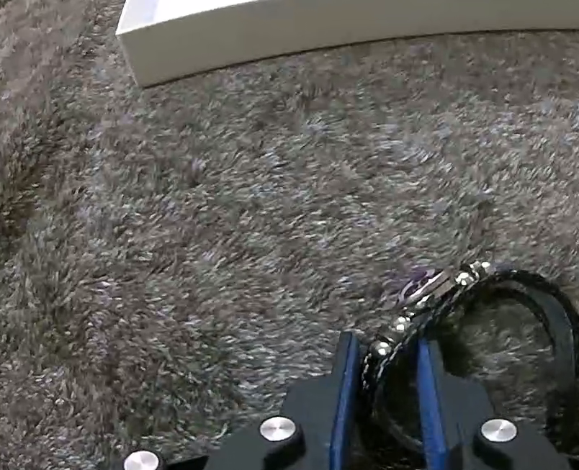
white tray (x, y): (387, 15)
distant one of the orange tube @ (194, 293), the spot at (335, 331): Not in this picture.
